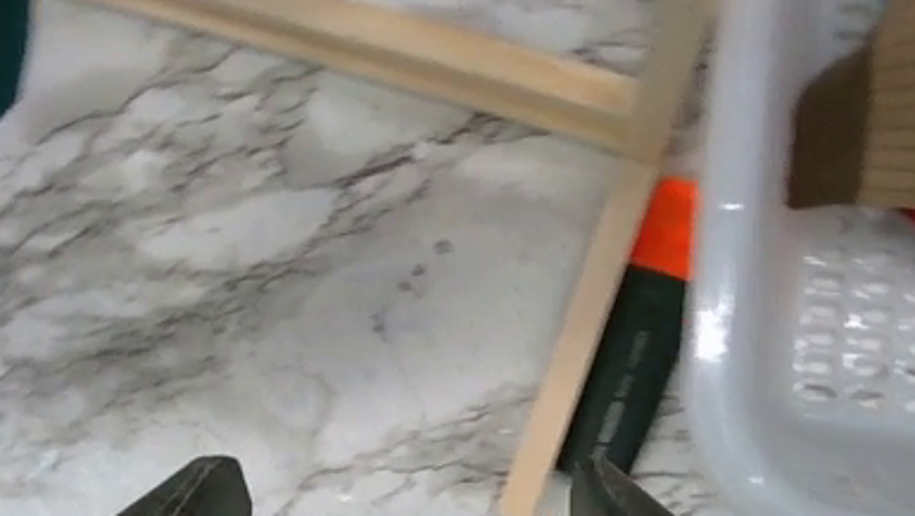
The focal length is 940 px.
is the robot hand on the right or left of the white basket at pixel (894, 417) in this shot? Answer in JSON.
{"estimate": "left"}
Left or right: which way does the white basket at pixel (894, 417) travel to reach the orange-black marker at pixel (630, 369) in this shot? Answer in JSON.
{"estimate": "left"}
